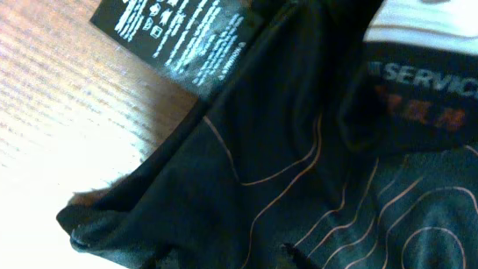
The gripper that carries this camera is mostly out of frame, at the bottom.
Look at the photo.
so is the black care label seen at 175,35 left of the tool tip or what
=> Yes
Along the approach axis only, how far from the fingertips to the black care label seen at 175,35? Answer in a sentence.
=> Counting only the direction the gripper points, the black care label seen at 175,35 is ahead of the jaw tips by 2.8 cm.
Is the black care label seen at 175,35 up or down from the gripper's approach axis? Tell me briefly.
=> You'd move up.
